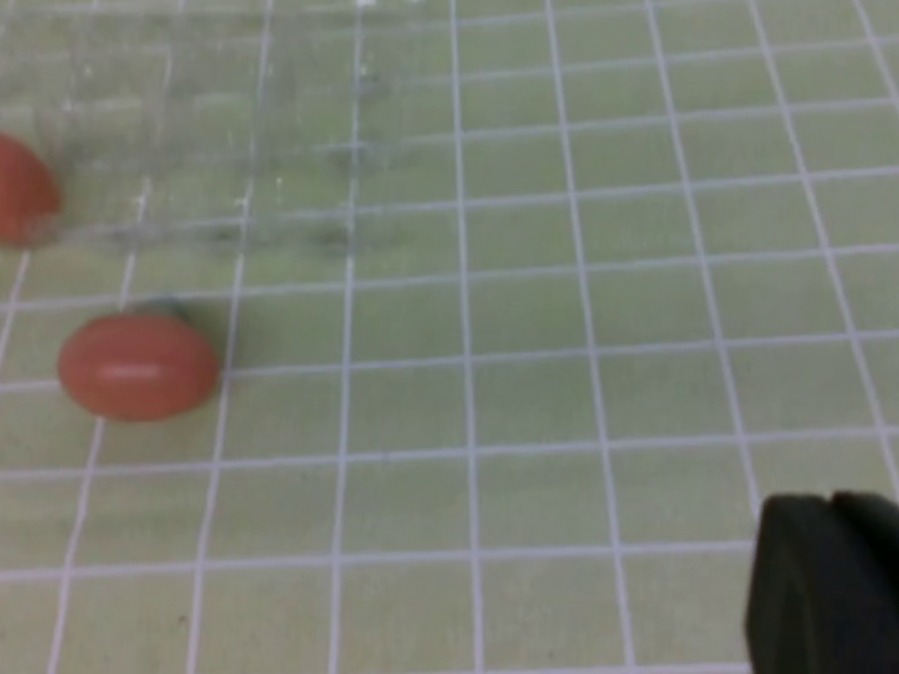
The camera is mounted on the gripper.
The egg near (139, 365) width? In cm, please.
3.9
Which object lies further away from the lens, the egg near (139, 365) or the tray near (235, 109)?
tray
How far does the egg near (139, 365) extend at its longest? In cm, please.
5.8
